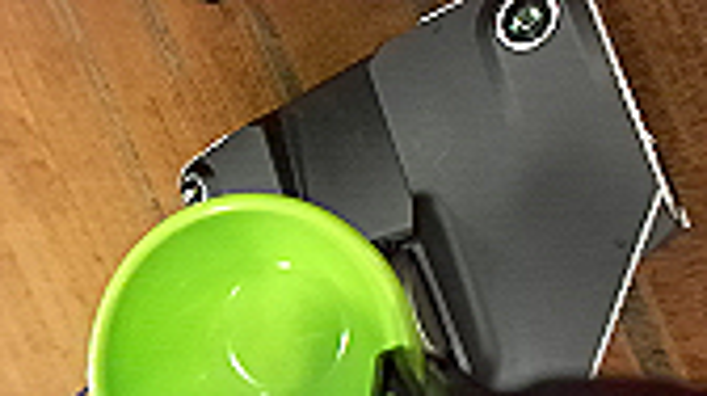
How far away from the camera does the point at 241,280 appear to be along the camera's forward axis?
16.4cm

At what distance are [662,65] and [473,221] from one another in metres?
0.39

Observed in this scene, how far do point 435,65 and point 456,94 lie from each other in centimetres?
4.1

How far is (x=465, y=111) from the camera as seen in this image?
1.353ft

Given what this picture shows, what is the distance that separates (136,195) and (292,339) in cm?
120.5

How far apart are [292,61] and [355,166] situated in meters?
0.40

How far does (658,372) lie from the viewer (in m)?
0.63

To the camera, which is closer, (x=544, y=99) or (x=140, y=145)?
(x=544, y=99)

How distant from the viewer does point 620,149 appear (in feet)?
1.15

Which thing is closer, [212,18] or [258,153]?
[258,153]

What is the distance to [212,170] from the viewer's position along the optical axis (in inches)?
24.66

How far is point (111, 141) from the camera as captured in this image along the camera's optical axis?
3.857 ft

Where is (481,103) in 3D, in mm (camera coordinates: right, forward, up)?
(137, 403, 101)

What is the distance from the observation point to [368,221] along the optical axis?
0.52 metres

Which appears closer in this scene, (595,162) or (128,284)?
(128,284)

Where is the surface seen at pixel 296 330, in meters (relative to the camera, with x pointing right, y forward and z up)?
(-0.024, 0.161, -0.056)

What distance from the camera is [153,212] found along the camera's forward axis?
1.15 meters
